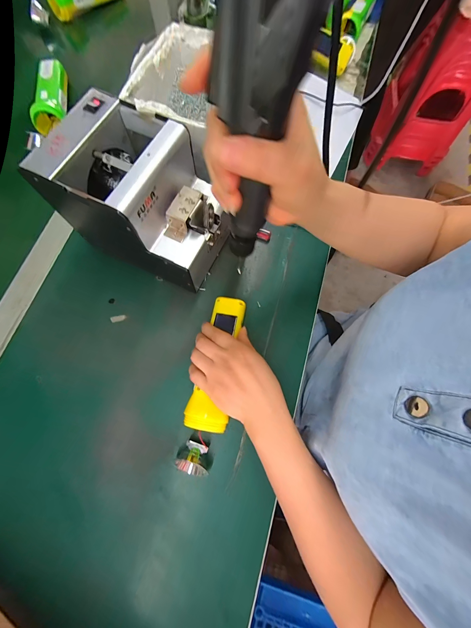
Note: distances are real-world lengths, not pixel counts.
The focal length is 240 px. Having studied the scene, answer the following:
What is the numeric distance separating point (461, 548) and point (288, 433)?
140 mm

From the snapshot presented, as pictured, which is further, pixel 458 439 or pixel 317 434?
pixel 317 434

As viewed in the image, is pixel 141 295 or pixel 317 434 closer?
pixel 317 434

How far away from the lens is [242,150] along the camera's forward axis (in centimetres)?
13.8

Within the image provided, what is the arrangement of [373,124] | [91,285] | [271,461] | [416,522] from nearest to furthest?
[416,522], [271,461], [91,285], [373,124]

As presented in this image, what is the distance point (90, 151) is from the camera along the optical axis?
0.261m

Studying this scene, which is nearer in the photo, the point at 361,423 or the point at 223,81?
the point at 223,81

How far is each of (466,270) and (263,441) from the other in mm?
232

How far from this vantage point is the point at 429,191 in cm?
134.4

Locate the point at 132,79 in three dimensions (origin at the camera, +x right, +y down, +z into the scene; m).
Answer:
(-0.142, -0.324, 0.335)

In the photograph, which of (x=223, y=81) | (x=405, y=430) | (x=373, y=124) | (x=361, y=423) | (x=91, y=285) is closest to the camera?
(x=223, y=81)

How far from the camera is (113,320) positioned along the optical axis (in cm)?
34.4

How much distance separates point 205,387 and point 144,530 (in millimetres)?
177

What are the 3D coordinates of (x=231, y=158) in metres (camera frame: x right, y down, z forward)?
(-0.002, -0.091, 0.141)

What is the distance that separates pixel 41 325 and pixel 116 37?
2.473ft

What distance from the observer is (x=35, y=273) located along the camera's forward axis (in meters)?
0.344

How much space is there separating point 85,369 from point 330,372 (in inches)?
12.53

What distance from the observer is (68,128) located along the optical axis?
250 mm

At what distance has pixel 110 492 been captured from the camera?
281mm

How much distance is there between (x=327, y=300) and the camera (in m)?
1.152

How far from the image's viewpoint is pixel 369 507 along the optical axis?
0.172 meters

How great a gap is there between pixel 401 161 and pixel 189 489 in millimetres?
1752

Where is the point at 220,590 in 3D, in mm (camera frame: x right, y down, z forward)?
(-16, 299, 262)
